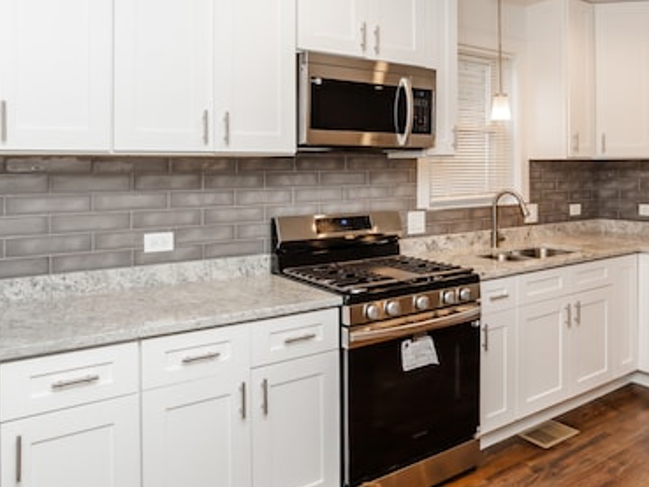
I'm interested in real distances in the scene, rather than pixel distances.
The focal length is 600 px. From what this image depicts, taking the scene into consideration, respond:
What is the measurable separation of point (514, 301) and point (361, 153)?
3.65ft

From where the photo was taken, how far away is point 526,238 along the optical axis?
13.5 ft

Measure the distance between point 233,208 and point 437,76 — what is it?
1225mm

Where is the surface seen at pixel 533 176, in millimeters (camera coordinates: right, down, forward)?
(1483, -475, 4156)

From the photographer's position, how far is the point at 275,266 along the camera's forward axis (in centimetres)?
293

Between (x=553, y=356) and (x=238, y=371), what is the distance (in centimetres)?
193

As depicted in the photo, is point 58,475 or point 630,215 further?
point 630,215

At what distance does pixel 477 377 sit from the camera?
2825 millimetres

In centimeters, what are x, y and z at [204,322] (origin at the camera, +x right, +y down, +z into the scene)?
(-40, 27, 210)

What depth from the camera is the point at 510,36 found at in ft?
12.7

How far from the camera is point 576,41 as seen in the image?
3782mm

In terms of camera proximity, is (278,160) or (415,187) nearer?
(278,160)

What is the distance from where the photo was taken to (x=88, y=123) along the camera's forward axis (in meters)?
2.16

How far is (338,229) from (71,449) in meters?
1.61

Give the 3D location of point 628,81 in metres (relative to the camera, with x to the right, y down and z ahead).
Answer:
(2.04, -1.08, 3.86)

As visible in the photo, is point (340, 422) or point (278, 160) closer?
point (340, 422)

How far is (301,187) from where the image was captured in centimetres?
303

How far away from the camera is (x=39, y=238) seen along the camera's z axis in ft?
7.85

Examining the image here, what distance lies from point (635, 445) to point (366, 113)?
218 cm

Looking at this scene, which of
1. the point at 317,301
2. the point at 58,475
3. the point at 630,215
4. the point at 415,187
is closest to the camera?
the point at 58,475

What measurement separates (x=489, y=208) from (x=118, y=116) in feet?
8.21

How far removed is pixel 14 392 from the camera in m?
1.81

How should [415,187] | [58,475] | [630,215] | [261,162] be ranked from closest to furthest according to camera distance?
[58,475]
[261,162]
[415,187]
[630,215]
